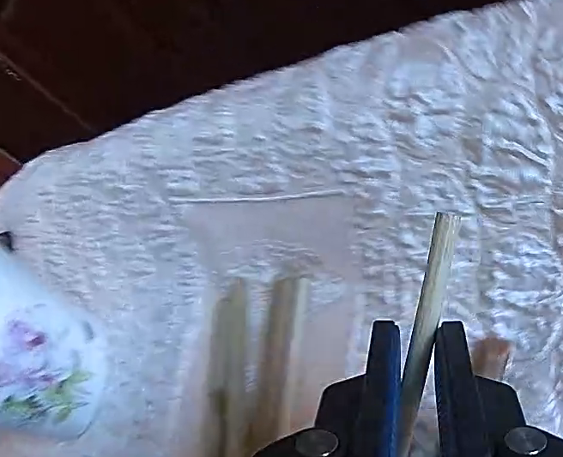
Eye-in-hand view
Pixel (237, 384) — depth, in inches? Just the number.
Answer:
9.1
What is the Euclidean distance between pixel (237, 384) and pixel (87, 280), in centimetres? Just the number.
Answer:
16.9
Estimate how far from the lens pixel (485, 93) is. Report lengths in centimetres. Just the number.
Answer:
16.2
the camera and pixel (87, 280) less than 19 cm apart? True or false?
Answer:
False.
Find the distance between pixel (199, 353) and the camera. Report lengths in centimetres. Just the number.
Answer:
25.4
